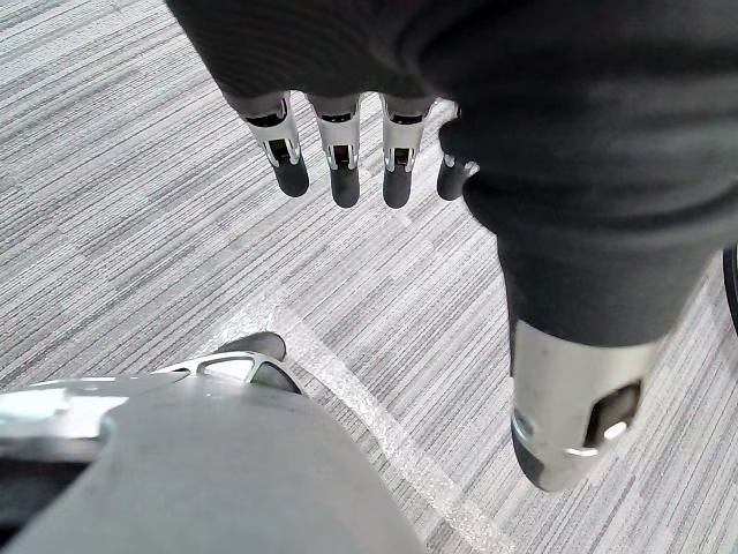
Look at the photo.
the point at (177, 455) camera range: 14.2 centimetres
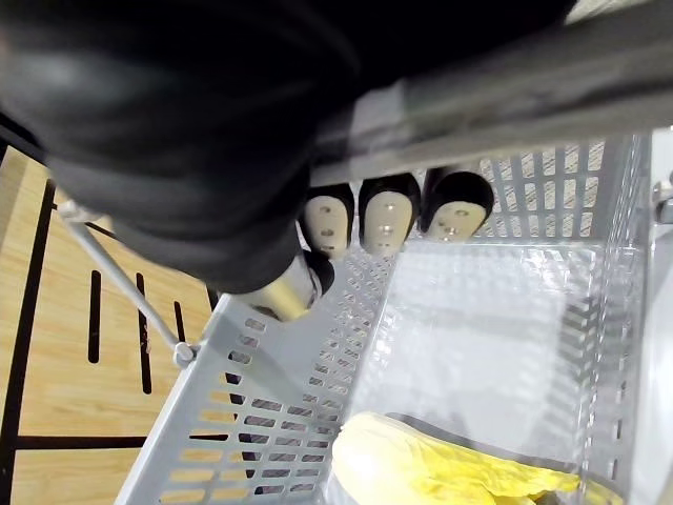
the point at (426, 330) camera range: 32.4 centimetres
